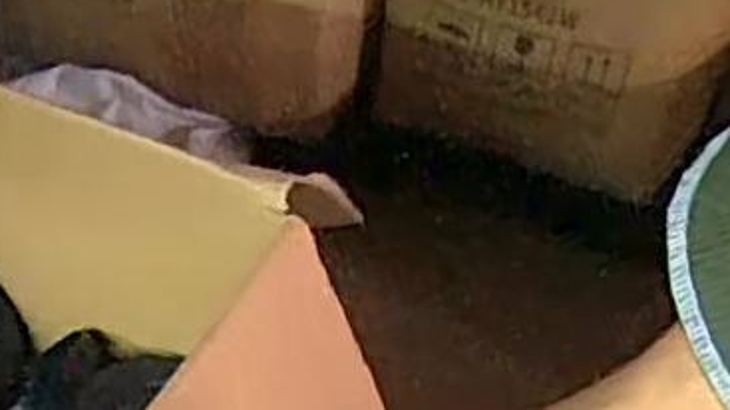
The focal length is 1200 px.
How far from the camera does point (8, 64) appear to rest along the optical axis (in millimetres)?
2059

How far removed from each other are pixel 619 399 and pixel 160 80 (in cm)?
183.9

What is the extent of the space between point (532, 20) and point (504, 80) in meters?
0.098

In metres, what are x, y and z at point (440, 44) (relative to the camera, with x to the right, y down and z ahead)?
(0.106, -0.229, 1.772)

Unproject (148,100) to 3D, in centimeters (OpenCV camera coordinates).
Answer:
(-35.6, -17.2, 196.5)

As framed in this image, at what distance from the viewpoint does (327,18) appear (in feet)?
6.462

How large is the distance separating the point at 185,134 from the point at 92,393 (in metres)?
1.154

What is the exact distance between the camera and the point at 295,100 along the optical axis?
2.137m

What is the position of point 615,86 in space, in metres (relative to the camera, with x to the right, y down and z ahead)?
(0.357, -0.168, 1.798)

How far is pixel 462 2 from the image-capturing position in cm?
173.2

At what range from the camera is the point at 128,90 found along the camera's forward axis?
1945mm

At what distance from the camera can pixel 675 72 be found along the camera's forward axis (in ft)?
5.716

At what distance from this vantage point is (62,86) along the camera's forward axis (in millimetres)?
1968

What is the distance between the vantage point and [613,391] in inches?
14.11

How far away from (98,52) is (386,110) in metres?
0.557

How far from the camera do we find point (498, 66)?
1.762 meters
